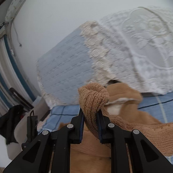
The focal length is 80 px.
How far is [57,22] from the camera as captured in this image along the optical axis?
53.2 cm

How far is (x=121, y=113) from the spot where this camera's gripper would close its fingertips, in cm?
24.1

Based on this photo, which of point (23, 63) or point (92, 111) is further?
point (23, 63)

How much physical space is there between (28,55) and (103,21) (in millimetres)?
1107

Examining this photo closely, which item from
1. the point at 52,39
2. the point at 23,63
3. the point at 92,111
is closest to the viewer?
the point at 92,111

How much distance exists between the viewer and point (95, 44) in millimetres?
399

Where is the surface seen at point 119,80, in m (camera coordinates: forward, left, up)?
(0.398, -0.167, 0.034)

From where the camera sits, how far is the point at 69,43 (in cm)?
45.6

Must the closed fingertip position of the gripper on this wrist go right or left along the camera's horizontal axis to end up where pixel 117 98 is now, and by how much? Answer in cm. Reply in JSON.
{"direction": "right", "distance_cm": 11.7}

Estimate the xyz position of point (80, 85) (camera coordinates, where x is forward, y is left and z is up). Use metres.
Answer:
(0.491, 0.034, 0.004)

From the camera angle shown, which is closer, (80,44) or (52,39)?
(80,44)

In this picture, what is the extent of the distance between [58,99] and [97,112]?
605 mm

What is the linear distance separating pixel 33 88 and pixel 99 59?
4.587ft

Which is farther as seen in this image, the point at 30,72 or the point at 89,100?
the point at 30,72

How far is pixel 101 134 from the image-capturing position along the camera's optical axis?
2.71 inches

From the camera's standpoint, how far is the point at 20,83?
1.082 meters

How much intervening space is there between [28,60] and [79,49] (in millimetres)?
1009

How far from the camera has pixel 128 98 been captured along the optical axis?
287 mm

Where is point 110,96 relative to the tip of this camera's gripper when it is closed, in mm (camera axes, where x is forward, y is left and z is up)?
(188, -92, 3)

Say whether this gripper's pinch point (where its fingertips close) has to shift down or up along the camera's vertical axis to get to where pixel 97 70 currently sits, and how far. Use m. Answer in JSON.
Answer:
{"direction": "up", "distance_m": 0.128}

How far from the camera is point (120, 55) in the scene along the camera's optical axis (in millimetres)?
354

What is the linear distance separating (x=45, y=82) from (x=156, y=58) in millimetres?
823

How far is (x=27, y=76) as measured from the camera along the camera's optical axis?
47.86 inches

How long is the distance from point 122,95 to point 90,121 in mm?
234

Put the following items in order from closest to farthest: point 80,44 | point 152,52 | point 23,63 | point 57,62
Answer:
1. point 152,52
2. point 80,44
3. point 57,62
4. point 23,63

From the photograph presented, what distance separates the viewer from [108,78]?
1.382 ft

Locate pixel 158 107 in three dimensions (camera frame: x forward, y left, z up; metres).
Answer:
(0.248, -0.320, -0.091)
